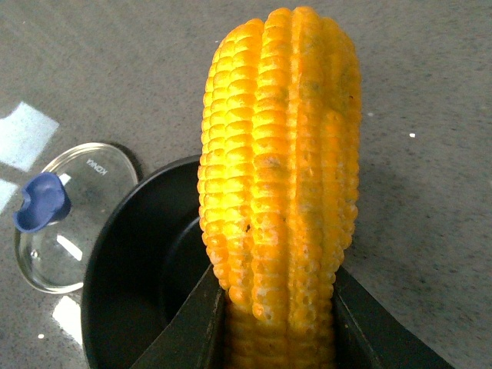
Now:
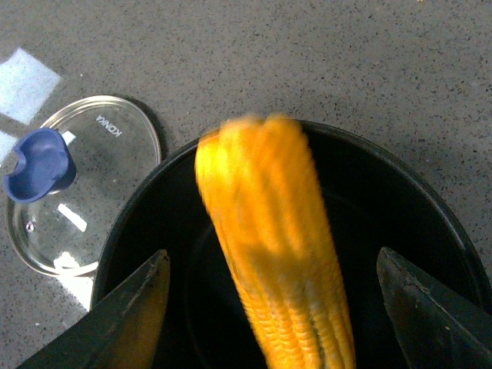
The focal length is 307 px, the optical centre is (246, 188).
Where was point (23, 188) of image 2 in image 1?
[28, 221]
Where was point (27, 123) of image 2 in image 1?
[30, 170]
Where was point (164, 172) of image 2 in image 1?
[133, 197]
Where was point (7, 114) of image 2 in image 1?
[13, 164]
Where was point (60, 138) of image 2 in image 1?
[57, 179]
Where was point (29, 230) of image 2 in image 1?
[33, 257]
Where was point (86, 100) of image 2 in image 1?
[78, 147]
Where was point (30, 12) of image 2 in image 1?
[32, 79]
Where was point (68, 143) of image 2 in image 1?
[64, 183]
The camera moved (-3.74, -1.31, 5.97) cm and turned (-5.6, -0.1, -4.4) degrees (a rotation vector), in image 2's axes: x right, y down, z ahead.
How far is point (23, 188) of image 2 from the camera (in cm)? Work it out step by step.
Match in image 1: (28, 221)
Lens distortion: small
With the camera's turn undone = (28, 221) rotated by (5.6, 0.1, 4.4) degrees = (29, 174)
Disparity in y = 174 − 188 = -14 px
Pixels from centre = 174 − 188 = -14 px
Depth = (focal length × move down − pixels from centre × move ahead) / disparity = (307 × (-1.31) − (-14) × 5.97) / (-14) = (-402.17 − (-83.58)) / (-14) = -318.59 / (-14) = 22.8 cm
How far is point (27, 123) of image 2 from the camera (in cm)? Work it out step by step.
Match in image 1: (30, 170)
Lens distortion: small
With the camera's turn undone = (30, 170) rotated by (5.6, 0.1, 4.4) degrees = (31, 123)
Disparity in x = 31 − 27 = 4 px, too small to triangulate
Depth ≈ 32.9 cm
